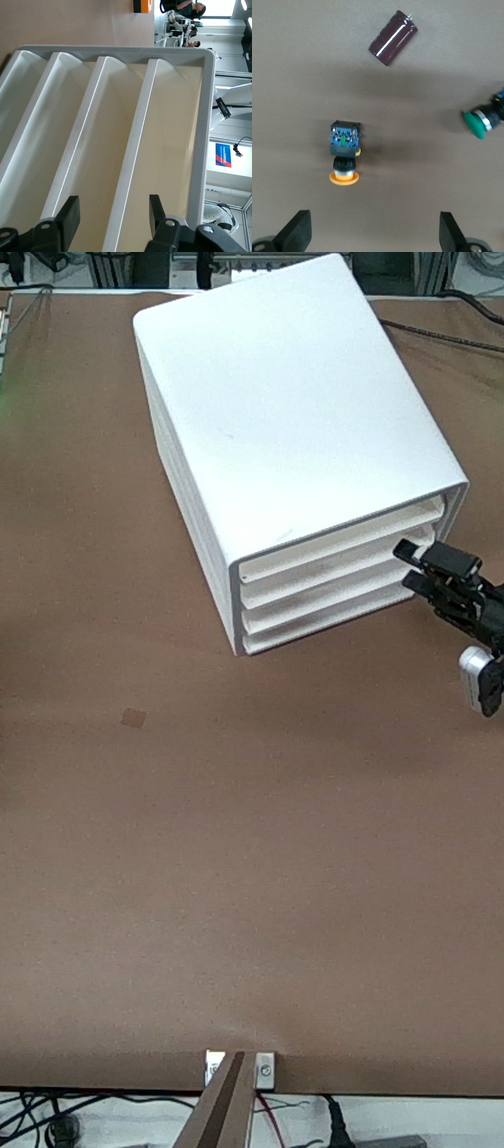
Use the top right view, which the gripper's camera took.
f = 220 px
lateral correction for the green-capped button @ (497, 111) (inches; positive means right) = 5
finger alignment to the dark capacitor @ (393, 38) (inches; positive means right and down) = 1, -6
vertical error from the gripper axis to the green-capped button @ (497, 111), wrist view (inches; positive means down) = -3
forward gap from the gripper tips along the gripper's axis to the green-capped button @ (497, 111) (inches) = 4
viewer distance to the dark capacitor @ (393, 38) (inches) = 9
